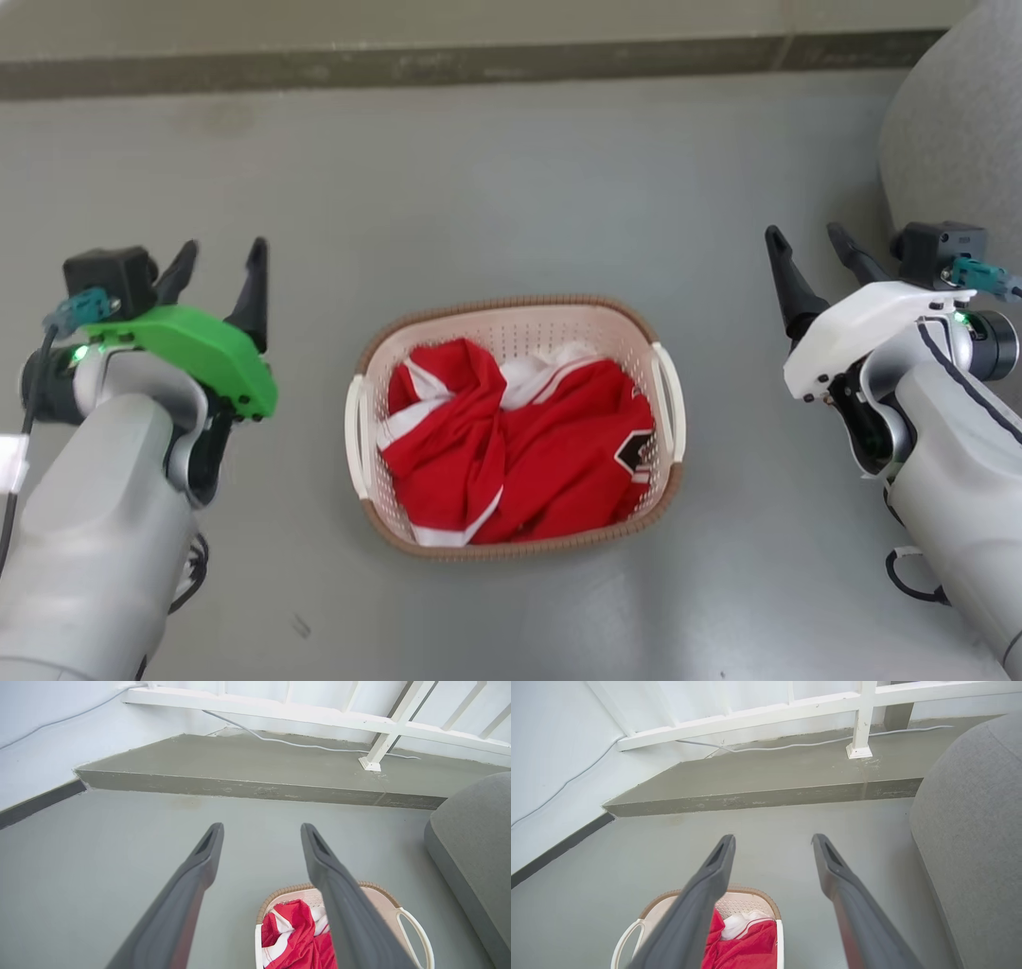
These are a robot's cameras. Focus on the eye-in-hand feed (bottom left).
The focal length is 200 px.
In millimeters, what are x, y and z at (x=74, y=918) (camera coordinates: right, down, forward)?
(-384, 214, 399)

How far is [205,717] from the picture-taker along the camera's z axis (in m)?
0.741

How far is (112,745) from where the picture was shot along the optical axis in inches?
23.40

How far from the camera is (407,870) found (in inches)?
22.92

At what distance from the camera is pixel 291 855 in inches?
22.15

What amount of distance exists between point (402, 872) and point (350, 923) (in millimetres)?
677

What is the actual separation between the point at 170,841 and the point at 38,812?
0.403 meters

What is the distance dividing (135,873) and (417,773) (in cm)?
108.6

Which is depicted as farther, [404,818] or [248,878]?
[404,818]

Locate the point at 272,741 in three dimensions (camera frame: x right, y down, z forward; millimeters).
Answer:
(73, -315, 799)

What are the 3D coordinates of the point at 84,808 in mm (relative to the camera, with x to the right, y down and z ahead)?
(-506, -31, 570)

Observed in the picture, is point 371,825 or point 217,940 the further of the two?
point 371,825

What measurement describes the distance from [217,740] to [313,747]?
39.1 centimetres

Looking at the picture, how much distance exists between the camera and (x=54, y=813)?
0.545 metres

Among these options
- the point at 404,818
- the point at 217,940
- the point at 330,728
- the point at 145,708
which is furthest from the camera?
the point at 330,728

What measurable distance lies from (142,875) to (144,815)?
7.56 inches

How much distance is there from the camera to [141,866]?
489 millimetres

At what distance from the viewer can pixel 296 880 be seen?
518mm

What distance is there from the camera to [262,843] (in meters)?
0.576

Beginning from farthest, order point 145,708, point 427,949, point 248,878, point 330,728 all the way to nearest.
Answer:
point 330,728 > point 145,708 > point 248,878 > point 427,949

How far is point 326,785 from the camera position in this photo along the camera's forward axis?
26.38 inches

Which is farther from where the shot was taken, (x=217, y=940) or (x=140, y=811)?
(x=140, y=811)

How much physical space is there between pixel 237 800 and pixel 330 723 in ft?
1.269
